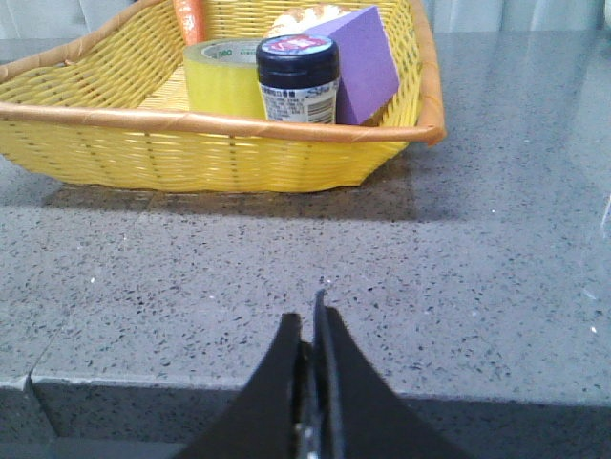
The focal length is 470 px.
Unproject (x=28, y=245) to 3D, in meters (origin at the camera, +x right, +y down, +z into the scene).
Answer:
(-0.151, 0.015, 0.260)

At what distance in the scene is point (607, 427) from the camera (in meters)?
0.173

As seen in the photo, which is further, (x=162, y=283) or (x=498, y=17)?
(x=498, y=17)

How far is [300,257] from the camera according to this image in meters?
0.243

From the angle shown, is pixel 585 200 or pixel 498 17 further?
pixel 498 17

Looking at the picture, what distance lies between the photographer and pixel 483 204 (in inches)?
11.14

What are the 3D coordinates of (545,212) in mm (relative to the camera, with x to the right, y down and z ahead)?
(140, -3, 274)

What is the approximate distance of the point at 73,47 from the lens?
0.400 meters

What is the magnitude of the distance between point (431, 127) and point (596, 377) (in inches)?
4.97

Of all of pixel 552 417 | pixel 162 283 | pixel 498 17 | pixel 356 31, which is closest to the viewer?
pixel 552 417

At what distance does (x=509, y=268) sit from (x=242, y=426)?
19.6cm

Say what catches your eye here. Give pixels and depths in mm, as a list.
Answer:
- yellow basket (220, 125): 237 mm

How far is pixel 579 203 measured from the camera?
281 millimetres

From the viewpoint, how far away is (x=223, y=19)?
0.556 metres

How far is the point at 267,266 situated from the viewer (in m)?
0.239

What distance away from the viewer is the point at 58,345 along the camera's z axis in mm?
198

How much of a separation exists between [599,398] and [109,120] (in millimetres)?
247

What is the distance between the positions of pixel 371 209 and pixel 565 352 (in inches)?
4.98
